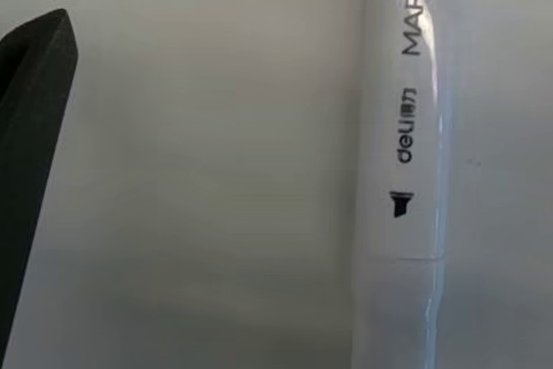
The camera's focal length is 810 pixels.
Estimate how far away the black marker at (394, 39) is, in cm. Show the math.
Physical size ≈ 1.5 cm
Endpoints: (362, 38), (449, 43)
Size in the image = √((449 − 362)² + (43 − 38)²) = 87 px
Distance = focal length × physical size ÷ size in the image = 810 × 1.5 ÷ 87 = 14.0 cm
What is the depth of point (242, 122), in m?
0.152
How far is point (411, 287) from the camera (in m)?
0.134
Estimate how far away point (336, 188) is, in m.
0.152
